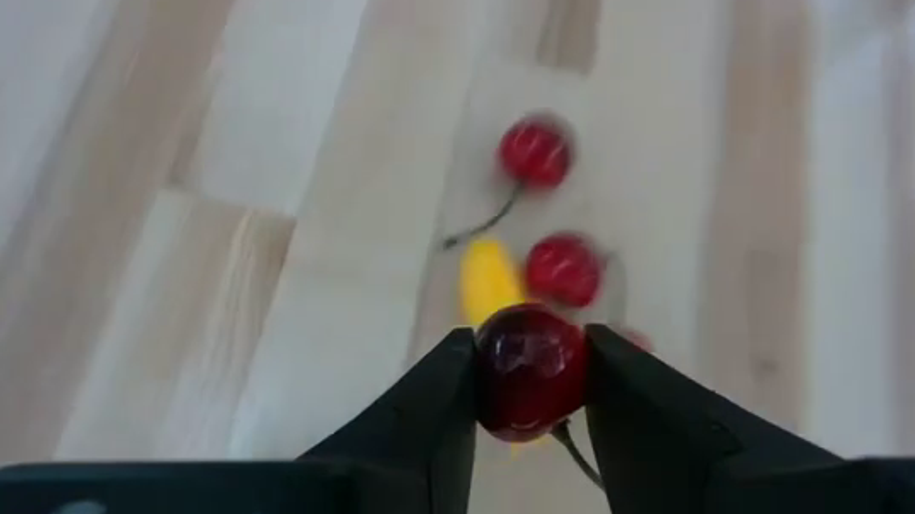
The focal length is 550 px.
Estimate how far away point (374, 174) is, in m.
0.184
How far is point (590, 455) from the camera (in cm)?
16.8
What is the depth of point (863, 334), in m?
0.193
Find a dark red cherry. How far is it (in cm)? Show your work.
Position in the image: (525, 368)
Edge pixels: (530, 303), (533, 437)
Span in the image = √((533 − 530)² + (437 − 303)²) = 134 px
Physical span ≈ 2.3 cm
Depth = focal length × physical span ÷ span in the image = 550 × 2.3 ÷ 134 = 9.4 cm
